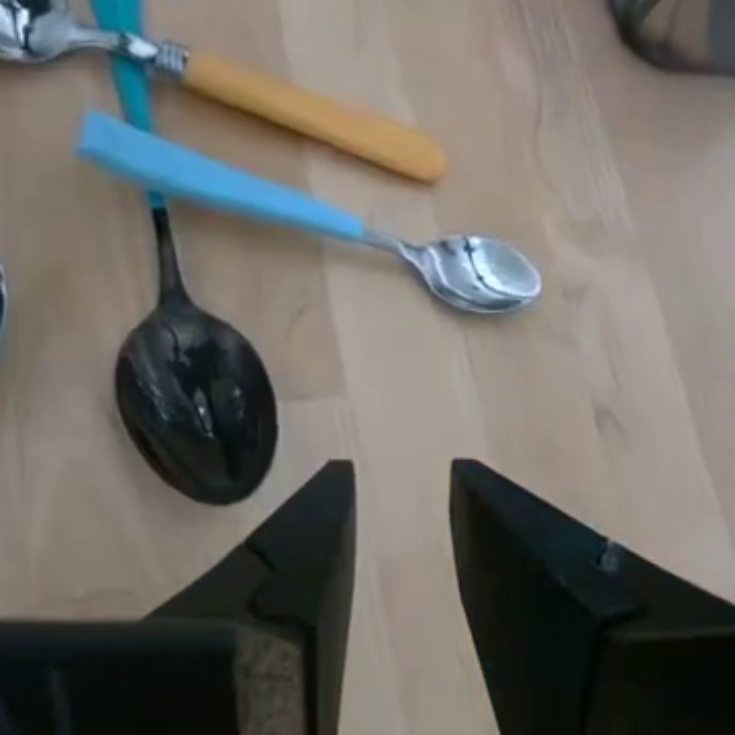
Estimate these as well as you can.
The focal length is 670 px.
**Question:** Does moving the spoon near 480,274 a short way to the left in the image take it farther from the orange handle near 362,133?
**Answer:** No.

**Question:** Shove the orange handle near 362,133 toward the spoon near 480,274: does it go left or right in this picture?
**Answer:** Right.

